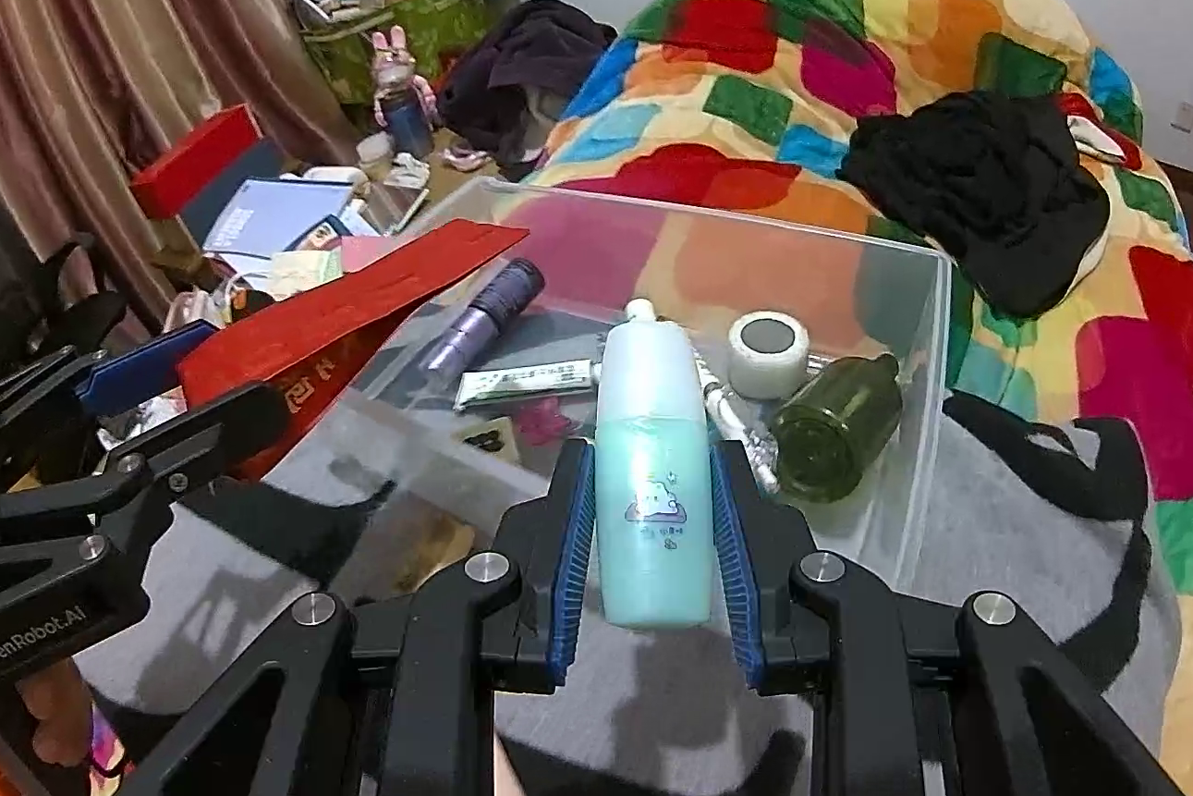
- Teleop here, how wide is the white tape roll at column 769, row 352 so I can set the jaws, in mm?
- ~36 millimeters
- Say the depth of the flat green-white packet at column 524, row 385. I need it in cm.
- ~26.9 centimeters
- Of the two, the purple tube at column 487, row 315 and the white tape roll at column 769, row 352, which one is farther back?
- the purple tube
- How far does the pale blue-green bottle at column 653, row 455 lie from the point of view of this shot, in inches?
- ~4.4 inches
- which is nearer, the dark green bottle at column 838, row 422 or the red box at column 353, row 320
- the red box
